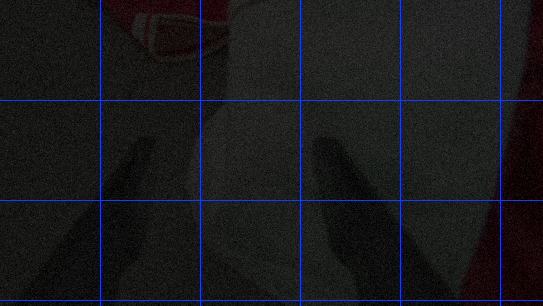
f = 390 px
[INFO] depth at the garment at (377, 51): 9.5 centimeters
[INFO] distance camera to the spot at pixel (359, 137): 10.1 centimeters
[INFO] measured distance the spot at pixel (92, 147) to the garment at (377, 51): 12.5 centimeters
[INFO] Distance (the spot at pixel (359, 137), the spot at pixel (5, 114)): 16.1 centimeters
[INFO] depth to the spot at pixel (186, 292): 14.2 centimeters
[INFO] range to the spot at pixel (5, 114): 16.7 centimeters
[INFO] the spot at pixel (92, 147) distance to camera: 16.2 centimeters
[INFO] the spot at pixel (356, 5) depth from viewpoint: 9.5 centimeters
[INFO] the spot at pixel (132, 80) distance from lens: 17.7 centimeters
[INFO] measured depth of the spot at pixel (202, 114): 17.2 centimeters
